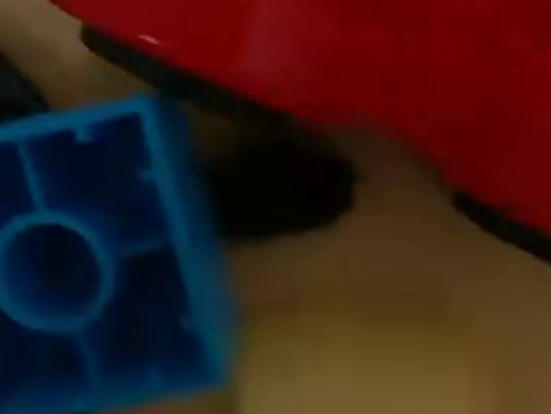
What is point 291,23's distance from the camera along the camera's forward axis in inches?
2.97

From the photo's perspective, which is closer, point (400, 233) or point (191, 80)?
point (191, 80)

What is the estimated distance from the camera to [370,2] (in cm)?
7.7

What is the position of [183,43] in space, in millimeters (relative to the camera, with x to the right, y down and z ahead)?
(-9, -16, 75)

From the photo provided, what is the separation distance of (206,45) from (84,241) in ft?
0.09

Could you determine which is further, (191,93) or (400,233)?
(400,233)

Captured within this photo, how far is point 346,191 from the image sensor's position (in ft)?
0.32

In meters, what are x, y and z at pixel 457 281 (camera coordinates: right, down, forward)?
(0.027, 0.011, 0.103)

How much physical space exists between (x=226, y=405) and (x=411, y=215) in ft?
0.13

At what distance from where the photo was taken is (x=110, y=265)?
7.8 cm

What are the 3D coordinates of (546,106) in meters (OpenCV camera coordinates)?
(0.029, -0.011, 0.077)

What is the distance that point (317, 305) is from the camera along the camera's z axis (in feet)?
0.34

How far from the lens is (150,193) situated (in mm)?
81

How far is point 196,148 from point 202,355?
32mm

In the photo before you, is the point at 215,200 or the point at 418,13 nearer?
the point at 418,13

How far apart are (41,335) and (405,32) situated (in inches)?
2.16

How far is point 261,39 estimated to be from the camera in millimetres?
75

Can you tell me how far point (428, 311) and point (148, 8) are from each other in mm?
58

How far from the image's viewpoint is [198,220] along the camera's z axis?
8.6 cm

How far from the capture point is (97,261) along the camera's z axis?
0.272 ft
